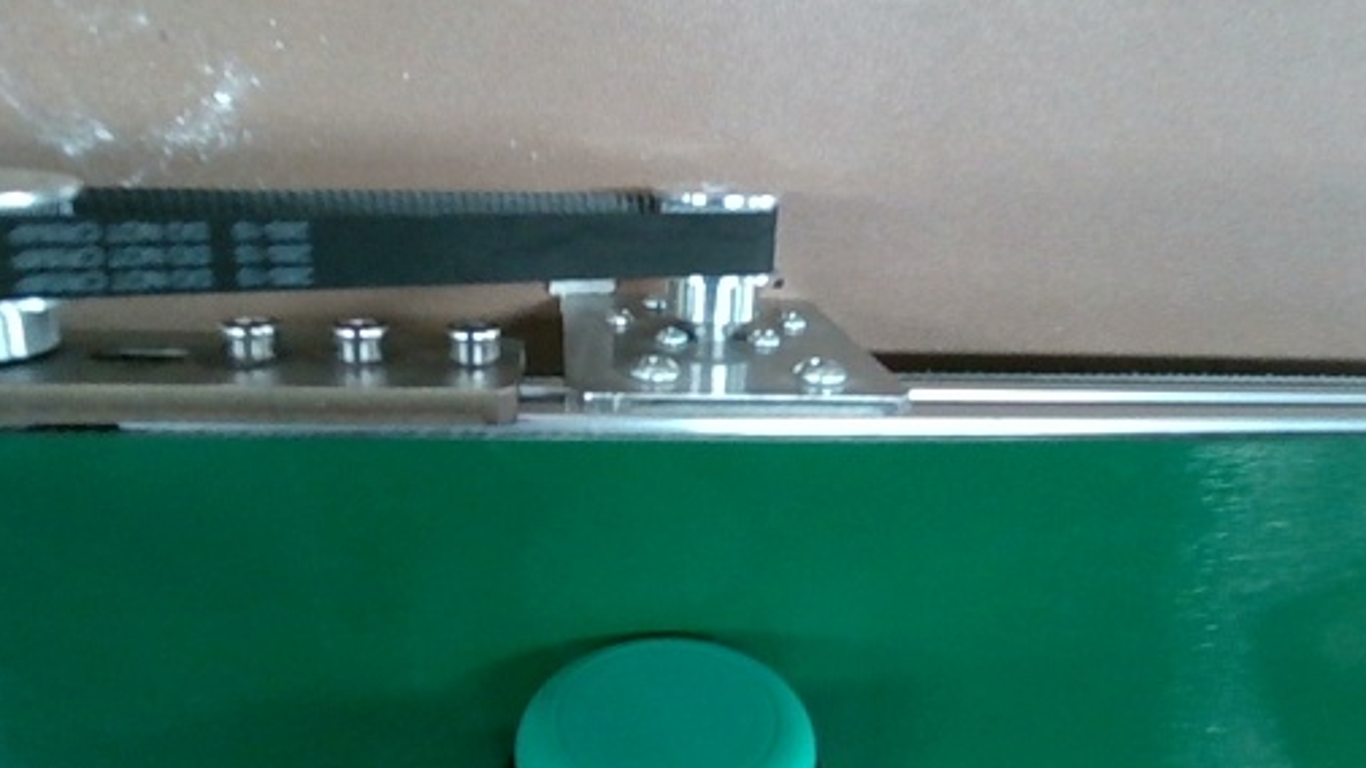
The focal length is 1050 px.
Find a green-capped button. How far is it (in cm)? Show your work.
Pixel: (661, 750)
Edges: (517, 750), (815, 750)
Apparent size = 815 − 517 = 298 px
Physical size ≈ 3.8 cm
Depth = focal length × physical size / apparent size = 1050 × 3.8 / 298 = 13.4 cm
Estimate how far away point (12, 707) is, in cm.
14.1
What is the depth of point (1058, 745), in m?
0.172
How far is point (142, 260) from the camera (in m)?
0.131
